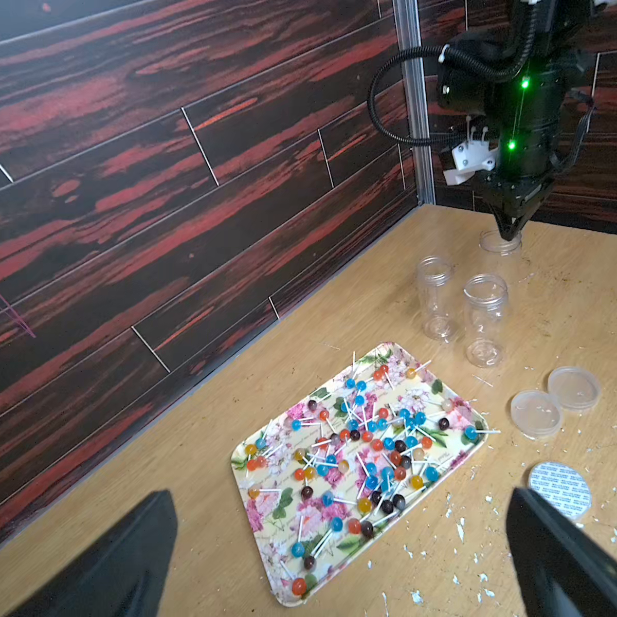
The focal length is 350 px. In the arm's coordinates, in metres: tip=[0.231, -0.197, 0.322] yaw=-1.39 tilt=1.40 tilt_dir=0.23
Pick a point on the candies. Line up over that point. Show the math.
Candies: pixel (372, 482)
Where the gripper would land: below the image
Gap right in the image ≈ -0.037 m
Gap up in the image ≈ 0.169 m
Image right, in the arm's axes = (cos(yaw), sin(yaw)) = (cos(-1.39), sin(-1.39)) = (0.180, -0.984)
Image up, in the arm's axes = (-sin(yaw), cos(yaw)) = (0.984, 0.180)
Move = gap right × image right + gap up × image up = -0.037 × (0.180, -0.984) + 0.169 × (0.984, 0.180) = (0.160, 0.067) m
New position = tip + move = (0.231, -0.197) + (0.160, 0.067) = (0.391, -0.130) m
Distance to move = √(0.160² + 0.067²) = 0.173 m
Already lined up (within 0.02 m)? 0.173 ≥ 0.02, so no
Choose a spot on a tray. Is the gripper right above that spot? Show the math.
Tray: pixel (261, 538)
Where the gripper would land: below the image
Gap right in the image ≈ -0.172 m
Gap up in the image ≈ 0.127 m
Image right, in the arm's axes = (cos(yaw), sin(yaw)) = (cos(-1.39), sin(-1.39)) = (0.180, -0.984)
Image up, in the arm's axes = (-sin(yaw), cos(yaw)) = (0.984, 0.180)
Move = gap right × image right + gap up × image up = -0.172 × (0.180, -0.984) + 0.127 × (0.984, 0.180) = (0.094, 0.192) m
New position = tip + move = (0.231, -0.197) + (0.094, 0.192) = (0.325, -0.005) m
Distance to move = √(0.094² + 0.192²) = 0.214 m
Lined up (within 0.02 m)? 0.214 ≥ 0.02, so no
